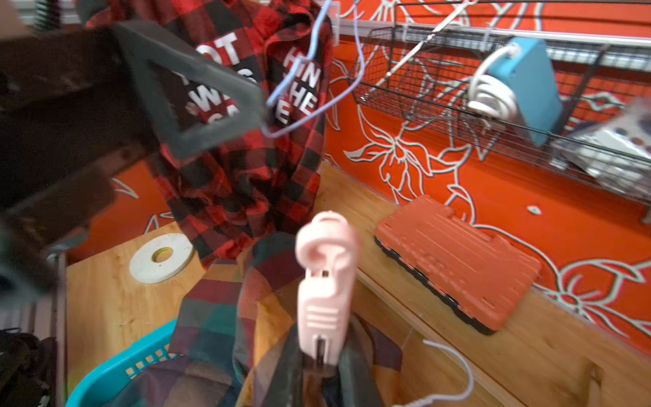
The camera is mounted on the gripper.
The tape roll at 161,257 lies at roughly 0.546 meters from the camera.
Looking at pixel 250,324 and pixel 229,51, what sits nearer the lens is pixel 250,324.
Pixel 113,35 is at a depth of 0.113 meters.
Of pixel 359,218 and pixel 506,399, nearest the camera position is pixel 506,399.
Pixel 452,230 sits 0.543 meters from the camera.
